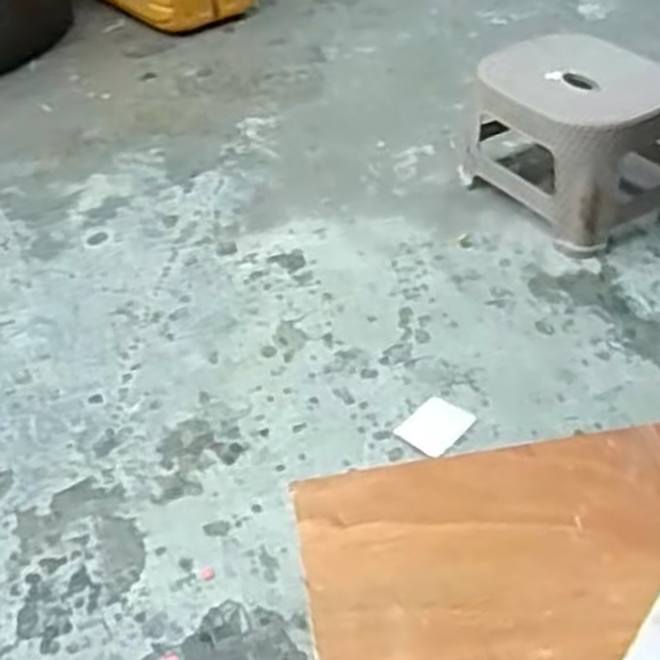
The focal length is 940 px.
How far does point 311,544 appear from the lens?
1.927ft

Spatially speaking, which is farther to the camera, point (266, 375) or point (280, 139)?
point (280, 139)

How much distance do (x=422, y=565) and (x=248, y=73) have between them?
4.043 feet

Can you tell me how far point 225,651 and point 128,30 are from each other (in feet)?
4.375

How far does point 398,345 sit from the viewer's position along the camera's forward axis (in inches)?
43.56

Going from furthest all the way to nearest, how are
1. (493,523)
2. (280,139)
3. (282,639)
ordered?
(280,139)
(282,639)
(493,523)

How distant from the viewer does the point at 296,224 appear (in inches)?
50.55

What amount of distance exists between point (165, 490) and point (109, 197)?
1.809ft

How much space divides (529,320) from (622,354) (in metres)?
0.114

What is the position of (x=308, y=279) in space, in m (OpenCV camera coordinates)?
(-0.027, -0.066, 1.199)

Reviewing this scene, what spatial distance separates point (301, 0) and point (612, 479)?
5.050 ft

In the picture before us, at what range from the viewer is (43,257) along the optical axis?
1.253m

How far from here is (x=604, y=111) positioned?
114.8 centimetres

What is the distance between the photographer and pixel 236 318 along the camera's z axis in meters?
1.147

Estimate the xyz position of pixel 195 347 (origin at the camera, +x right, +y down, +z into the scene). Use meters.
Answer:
(-0.157, 0.018, 1.115)

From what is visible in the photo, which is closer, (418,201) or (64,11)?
(418,201)

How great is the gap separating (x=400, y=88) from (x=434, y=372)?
2.330 feet

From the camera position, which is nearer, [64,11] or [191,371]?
[191,371]

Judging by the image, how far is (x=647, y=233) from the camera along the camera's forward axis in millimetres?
1241

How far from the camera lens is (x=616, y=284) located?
3.849 feet

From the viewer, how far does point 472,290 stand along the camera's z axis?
1169 millimetres

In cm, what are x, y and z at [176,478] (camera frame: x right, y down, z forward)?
(-15.4, 14.6, 96.8)

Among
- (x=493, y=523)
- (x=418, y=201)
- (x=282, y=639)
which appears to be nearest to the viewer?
(x=493, y=523)
